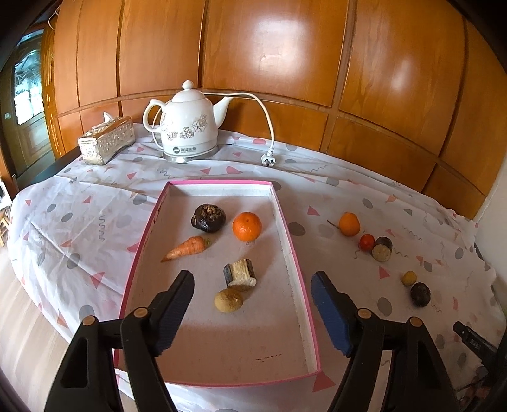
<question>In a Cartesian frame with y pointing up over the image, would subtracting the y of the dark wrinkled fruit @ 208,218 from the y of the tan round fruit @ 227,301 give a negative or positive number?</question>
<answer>Negative</answer>
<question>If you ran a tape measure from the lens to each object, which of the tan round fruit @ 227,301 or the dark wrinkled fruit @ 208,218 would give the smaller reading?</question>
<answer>The tan round fruit</answer>
